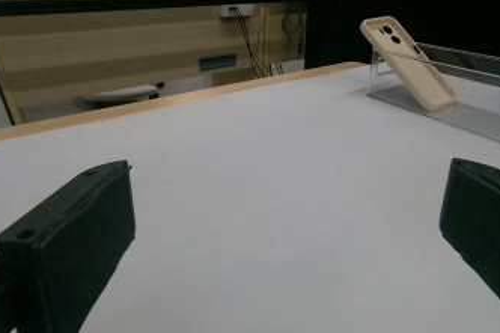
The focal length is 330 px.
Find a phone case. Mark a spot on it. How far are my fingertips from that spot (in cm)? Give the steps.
Where the fingertips would meet: pixel (279, 173), depth ≈ 11.4 cm
Phone case: pixel (387, 36), depth ≈ 50.5 cm
Forward = object depth - fingertip depth = 50.5 - 11.4 = 39.1 cm
Right of the fingertips ≈ 20.1 cm
Down from the fingertips ≈ -18.6 cm
Total distance = sqrt(forward^2 + right^2 + down^2) = sqrt(39.1^2 + 20.1^2 + (-18.6)^2) = 47.7 cm
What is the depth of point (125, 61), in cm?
140.4
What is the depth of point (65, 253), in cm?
6.2
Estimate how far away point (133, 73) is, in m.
1.442
